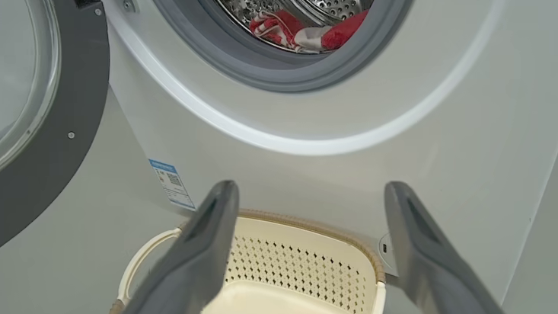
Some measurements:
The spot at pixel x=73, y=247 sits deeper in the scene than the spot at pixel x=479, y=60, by 41.5 centimetres.
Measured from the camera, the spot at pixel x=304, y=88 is 40.3 centimetres away.
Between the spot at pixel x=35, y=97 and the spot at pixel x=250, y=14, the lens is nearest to the spot at pixel x=35, y=97.
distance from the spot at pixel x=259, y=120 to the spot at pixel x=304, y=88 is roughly 9.1 centimetres
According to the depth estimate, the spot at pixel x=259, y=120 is 47.2 centimetres from the camera.
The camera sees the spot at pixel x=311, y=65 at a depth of 38.4 centimetres.
